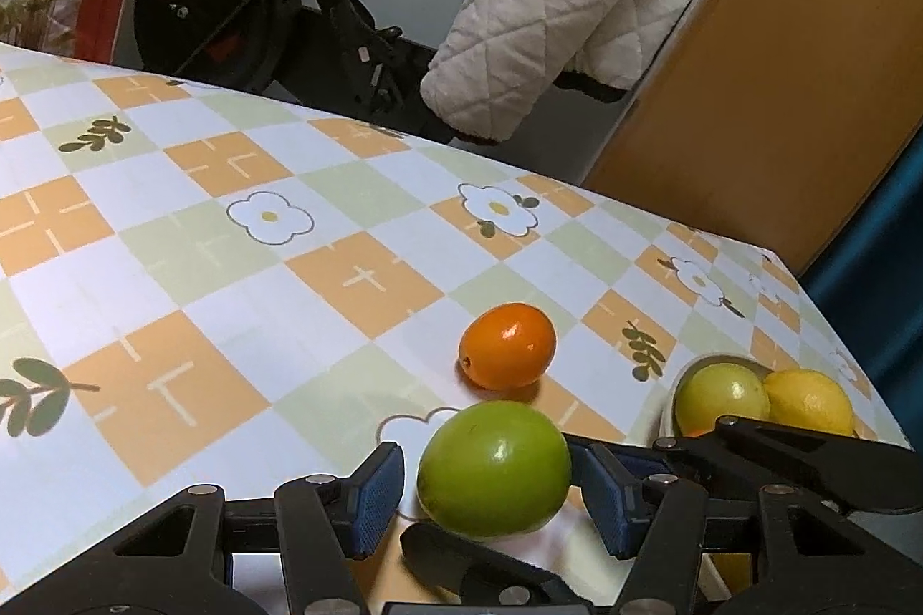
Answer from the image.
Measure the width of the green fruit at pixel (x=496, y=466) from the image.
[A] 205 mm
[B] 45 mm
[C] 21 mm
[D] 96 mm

[B] 45 mm

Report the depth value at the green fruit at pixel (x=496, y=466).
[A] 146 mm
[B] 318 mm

[A] 146 mm

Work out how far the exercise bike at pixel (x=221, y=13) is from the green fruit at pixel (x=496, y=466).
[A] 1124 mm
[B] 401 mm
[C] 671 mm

[A] 1124 mm

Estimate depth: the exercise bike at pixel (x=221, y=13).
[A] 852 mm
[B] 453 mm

[A] 852 mm

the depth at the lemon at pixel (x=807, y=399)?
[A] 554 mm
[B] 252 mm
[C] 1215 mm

[B] 252 mm

